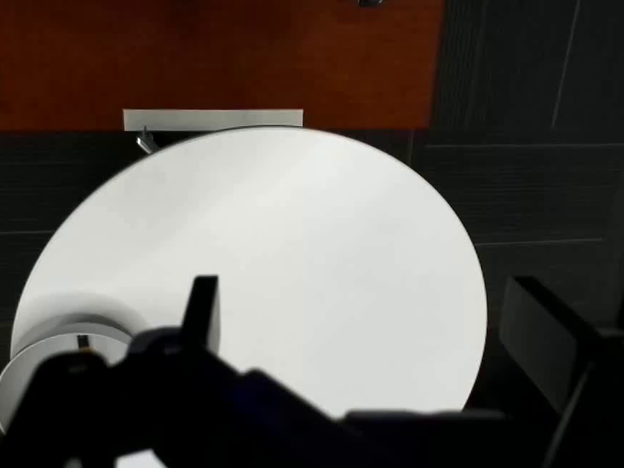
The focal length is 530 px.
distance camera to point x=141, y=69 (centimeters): 118.0
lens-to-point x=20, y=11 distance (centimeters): 107.5
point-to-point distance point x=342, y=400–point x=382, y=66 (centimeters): 89.4
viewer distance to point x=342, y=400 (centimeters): 72.0
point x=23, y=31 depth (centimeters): 109.0
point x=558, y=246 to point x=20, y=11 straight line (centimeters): 156.4
